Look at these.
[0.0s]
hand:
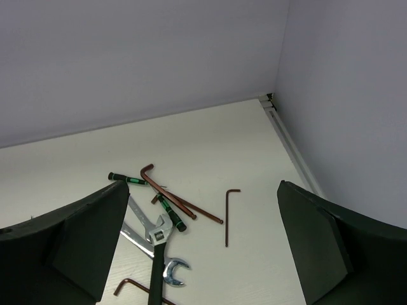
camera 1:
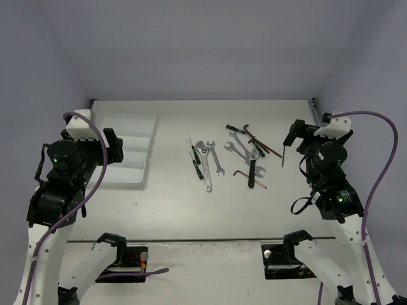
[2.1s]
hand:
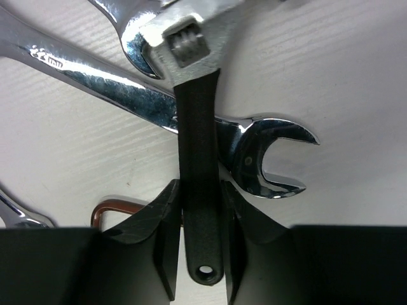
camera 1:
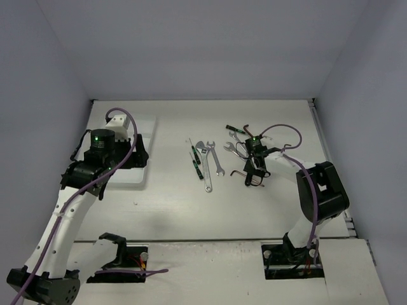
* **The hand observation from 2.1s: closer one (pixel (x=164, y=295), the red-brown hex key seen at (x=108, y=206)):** Pixel (x=164, y=295)
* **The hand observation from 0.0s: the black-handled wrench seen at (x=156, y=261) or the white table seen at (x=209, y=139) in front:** The black-handled wrench
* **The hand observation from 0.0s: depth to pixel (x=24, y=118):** 64.7 cm
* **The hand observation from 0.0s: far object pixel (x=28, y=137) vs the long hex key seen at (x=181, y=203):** Pixel (x=28, y=137)
